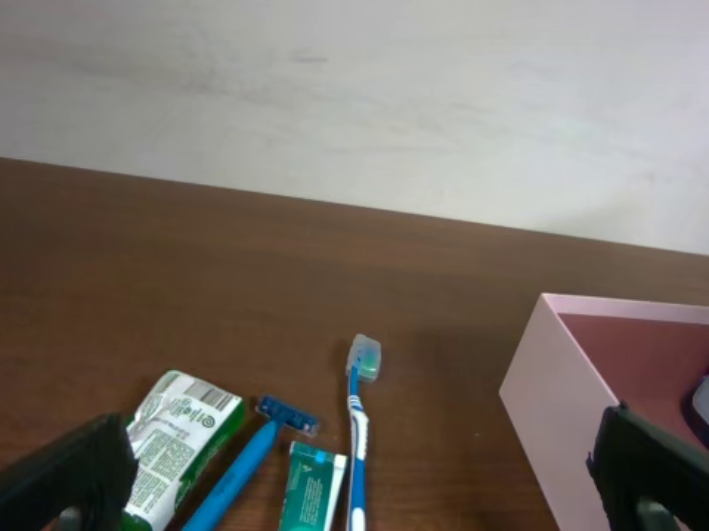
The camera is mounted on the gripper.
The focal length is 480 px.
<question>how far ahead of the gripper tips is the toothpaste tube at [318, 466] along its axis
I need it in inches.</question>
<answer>4.8 in</answer>
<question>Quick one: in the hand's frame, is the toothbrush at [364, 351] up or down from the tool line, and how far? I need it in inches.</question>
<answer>Down 5.7 in</answer>
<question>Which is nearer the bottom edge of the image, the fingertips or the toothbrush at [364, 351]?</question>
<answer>The fingertips</answer>
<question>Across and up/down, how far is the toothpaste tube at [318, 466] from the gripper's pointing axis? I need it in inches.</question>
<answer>Left 1.1 in, down 5.9 in</answer>
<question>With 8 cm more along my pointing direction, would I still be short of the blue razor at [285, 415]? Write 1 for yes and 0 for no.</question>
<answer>1</answer>
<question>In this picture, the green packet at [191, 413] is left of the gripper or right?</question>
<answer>Left</answer>
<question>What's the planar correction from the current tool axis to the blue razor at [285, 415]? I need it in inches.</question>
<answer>Left 2.0 in, down 5.6 in</answer>
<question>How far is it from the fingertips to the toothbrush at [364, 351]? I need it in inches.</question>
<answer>10.5 in</answer>
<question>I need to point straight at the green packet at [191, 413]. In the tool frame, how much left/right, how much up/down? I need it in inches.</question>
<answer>Left 3.8 in, down 4.5 in</answer>
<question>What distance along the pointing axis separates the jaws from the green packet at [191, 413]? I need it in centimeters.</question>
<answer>12.8 cm</answer>
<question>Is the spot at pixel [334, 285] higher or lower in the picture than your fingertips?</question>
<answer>Higher</answer>
